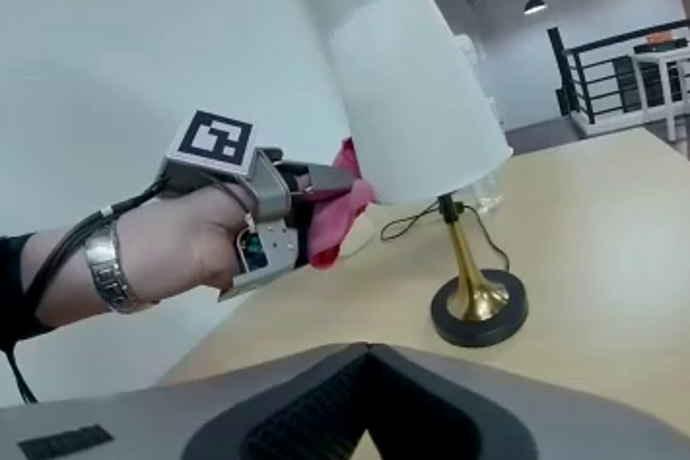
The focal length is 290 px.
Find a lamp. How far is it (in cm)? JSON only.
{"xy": [426, 134], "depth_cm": 23.7}
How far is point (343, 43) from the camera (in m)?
0.245
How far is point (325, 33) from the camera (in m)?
1.245
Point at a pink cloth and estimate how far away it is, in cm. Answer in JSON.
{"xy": [331, 218], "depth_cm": 28.1}
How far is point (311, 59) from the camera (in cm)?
113.0
